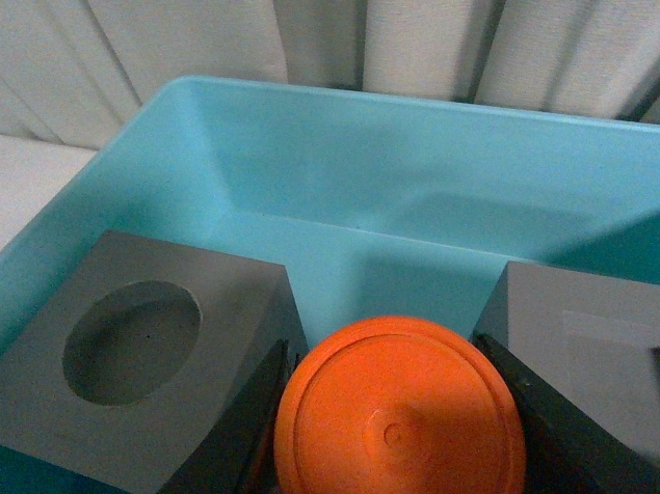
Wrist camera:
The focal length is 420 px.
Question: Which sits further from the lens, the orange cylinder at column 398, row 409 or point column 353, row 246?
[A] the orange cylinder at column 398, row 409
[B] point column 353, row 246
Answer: [B]

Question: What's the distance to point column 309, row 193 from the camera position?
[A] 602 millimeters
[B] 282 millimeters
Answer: [B]

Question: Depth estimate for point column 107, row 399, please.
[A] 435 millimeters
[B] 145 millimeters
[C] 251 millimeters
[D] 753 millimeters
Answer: [B]

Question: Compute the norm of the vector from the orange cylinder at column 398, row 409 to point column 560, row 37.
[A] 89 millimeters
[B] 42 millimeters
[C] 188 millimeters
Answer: [C]

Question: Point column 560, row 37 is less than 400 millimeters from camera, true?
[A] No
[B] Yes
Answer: [B]

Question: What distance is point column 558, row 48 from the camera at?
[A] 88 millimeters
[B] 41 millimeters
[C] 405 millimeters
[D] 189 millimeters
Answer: [D]

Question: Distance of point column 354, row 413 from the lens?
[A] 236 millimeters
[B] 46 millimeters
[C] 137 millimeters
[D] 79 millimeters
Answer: [D]

